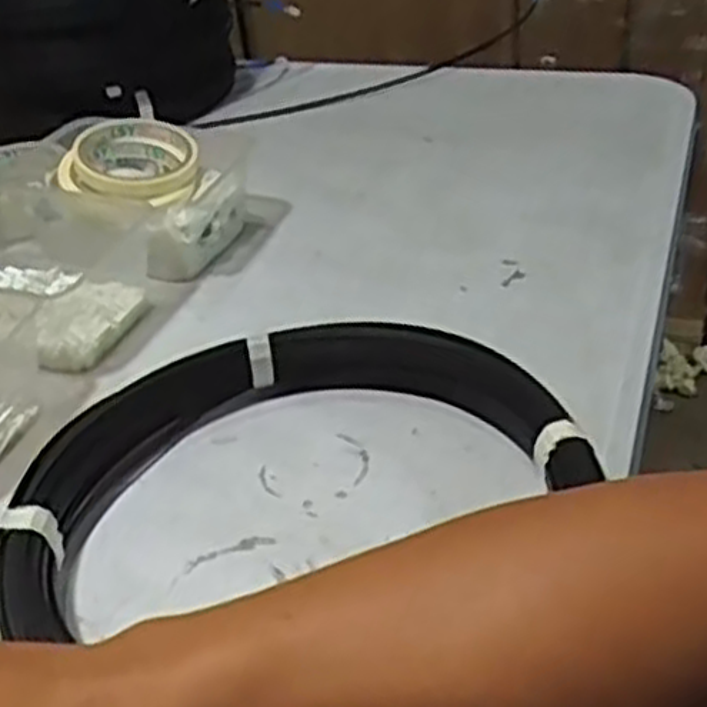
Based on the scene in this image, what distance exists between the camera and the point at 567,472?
1.564 feet

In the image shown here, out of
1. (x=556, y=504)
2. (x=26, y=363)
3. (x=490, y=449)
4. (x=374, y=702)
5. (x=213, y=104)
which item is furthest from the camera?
(x=213, y=104)

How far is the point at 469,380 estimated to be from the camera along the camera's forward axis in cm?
54.0

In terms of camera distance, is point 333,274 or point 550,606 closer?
point 550,606

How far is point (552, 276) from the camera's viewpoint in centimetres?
67.0

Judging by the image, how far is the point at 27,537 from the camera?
46.5 cm

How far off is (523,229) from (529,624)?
0.444m

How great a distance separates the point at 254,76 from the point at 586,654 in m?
0.832

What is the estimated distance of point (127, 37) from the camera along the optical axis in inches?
40.94

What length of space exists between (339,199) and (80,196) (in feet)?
0.694

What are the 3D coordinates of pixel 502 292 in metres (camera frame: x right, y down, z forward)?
(0.100, -0.041, 0.655)

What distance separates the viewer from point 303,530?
0.500 meters

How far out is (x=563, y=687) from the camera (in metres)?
0.323

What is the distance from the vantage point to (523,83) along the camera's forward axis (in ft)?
3.178

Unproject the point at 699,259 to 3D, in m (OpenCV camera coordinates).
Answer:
(0.591, -0.161, 1.656)

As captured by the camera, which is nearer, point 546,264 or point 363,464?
point 363,464

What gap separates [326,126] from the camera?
91.2 centimetres

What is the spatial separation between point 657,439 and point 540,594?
4.389ft

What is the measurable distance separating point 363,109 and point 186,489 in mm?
513

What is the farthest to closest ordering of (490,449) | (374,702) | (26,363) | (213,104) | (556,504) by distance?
(213,104) → (26,363) → (490,449) → (556,504) → (374,702)

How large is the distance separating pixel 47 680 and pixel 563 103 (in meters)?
0.771

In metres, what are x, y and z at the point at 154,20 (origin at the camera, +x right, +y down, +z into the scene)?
(-0.209, -0.350, 1.029)

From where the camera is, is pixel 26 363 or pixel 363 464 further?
pixel 26 363
